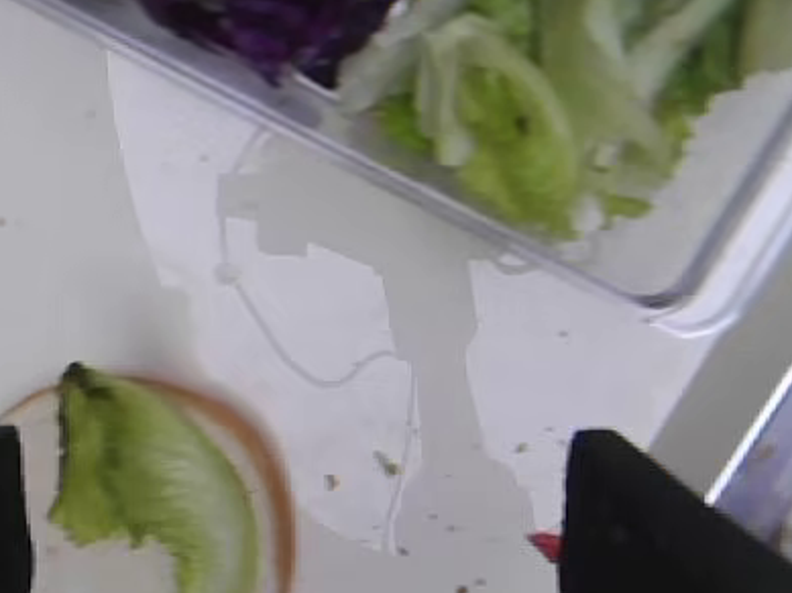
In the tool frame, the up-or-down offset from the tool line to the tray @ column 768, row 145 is 0.6 centimetres up.
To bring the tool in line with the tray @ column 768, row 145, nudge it right.
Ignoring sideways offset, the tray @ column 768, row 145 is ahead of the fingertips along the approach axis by 13.0 centimetres.
